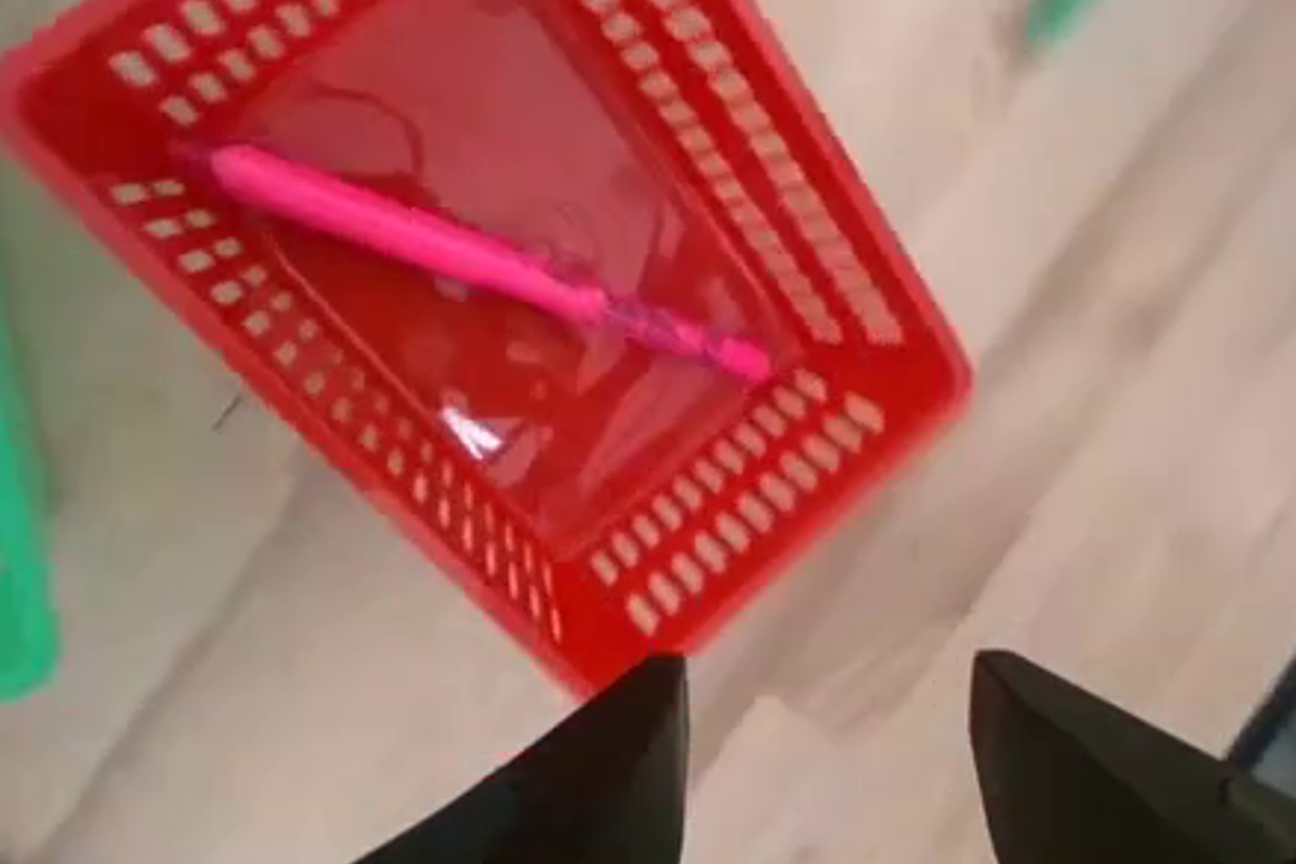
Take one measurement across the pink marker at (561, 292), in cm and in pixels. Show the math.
Actual size ~ 13.1 cm
Edge pixels: (207, 159), (770, 370)
Size in the image = sqrt((770 - 207)**2 + (370 - 159)**2) = 601 px
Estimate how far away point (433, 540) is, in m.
0.178
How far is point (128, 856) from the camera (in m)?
0.229
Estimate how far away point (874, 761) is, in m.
0.308
